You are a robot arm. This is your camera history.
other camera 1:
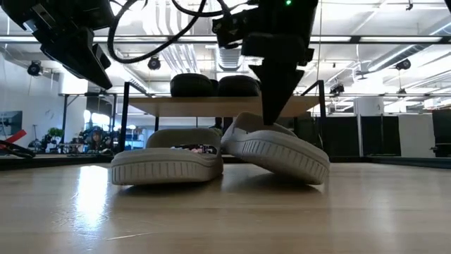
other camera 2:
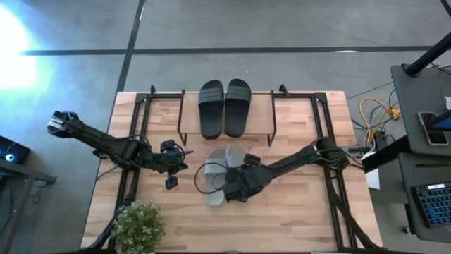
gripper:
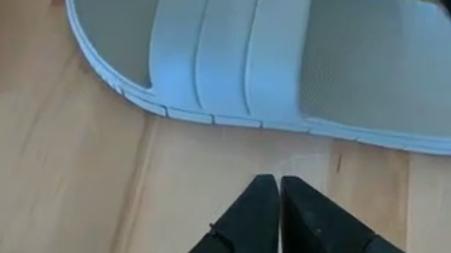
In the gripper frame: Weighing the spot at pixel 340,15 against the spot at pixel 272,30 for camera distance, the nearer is the spot at pixel 272,30.
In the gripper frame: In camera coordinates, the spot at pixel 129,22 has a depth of 10.0 inches.
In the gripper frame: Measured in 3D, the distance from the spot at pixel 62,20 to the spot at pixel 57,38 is 0.6 inches.
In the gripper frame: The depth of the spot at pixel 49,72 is 11.0 inches.
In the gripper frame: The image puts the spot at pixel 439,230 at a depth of 10.1 inches.
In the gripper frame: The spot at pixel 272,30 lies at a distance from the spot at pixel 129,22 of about 3.6 inches.
